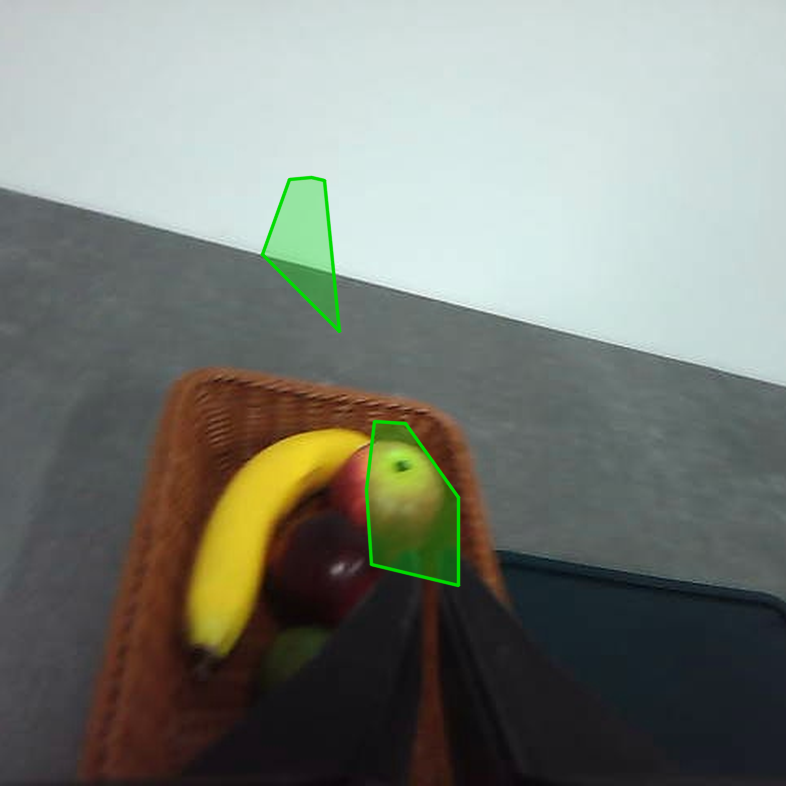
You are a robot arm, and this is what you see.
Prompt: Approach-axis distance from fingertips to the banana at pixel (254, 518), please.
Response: around 25.5 centimeters

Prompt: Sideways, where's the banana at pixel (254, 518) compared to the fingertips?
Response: 9.8 centimeters left

